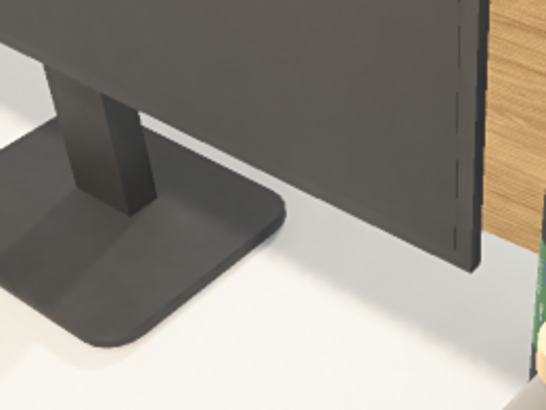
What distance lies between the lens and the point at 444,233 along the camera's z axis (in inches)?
20.07

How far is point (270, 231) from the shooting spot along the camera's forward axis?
0.728 m

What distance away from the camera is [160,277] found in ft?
2.291

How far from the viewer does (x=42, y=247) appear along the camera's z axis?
73.1 cm

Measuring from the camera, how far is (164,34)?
584 millimetres

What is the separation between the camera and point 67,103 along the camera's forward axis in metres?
0.721
